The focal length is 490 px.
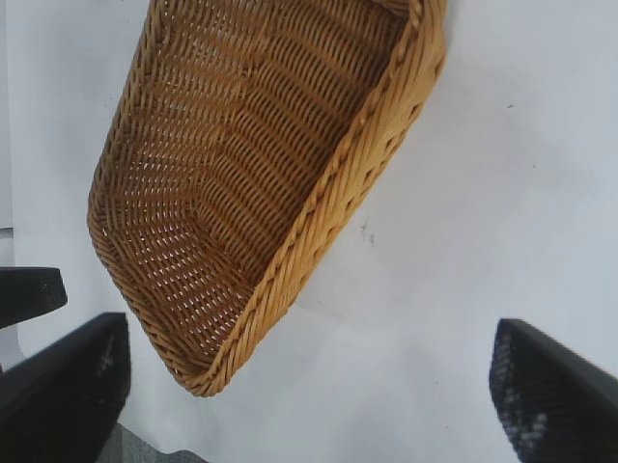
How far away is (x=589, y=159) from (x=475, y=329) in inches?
4.22

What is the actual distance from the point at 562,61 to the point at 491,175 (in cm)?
6.3

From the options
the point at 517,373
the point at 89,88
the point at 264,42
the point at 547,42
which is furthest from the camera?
the point at 89,88

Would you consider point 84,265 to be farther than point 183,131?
Yes

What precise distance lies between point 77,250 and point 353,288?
14.57 inches

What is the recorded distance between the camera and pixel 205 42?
0.342 m

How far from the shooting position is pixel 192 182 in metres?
0.409

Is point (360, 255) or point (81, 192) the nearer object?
point (360, 255)

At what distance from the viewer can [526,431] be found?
0.104 metres

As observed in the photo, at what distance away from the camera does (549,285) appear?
25.0 cm

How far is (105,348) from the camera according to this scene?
105mm

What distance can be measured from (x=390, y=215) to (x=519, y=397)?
20.0 cm

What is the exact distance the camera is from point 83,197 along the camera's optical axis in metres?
0.533

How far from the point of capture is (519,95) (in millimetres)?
251

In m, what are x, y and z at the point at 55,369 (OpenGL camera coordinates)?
(-0.046, -0.026, -0.088)

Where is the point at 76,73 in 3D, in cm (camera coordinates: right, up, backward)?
(-24.9, 15.7, -51.9)

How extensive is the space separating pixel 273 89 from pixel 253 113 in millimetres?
26

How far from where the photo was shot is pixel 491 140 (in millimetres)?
261

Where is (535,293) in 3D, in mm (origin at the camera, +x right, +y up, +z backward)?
(115, -37, -255)

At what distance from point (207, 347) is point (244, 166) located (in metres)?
0.137

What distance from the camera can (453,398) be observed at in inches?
11.36

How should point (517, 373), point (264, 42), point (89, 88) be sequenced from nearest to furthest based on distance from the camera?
point (517, 373) < point (264, 42) < point (89, 88)
